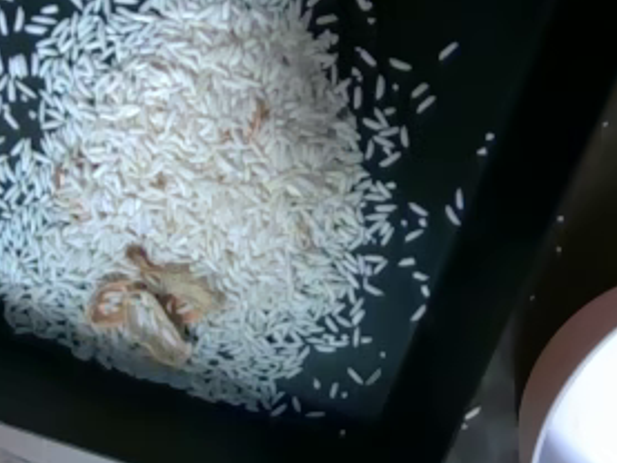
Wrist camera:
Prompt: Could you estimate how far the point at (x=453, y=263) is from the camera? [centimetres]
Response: 23.0

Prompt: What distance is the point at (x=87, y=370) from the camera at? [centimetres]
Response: 22.8

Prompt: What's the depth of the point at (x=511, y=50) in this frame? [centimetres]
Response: 22.0

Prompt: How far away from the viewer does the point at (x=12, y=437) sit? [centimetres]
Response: 23.9

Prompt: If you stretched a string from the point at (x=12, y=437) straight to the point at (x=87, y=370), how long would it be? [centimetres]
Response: 4.1

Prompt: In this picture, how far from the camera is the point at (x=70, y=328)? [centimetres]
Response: 22.8

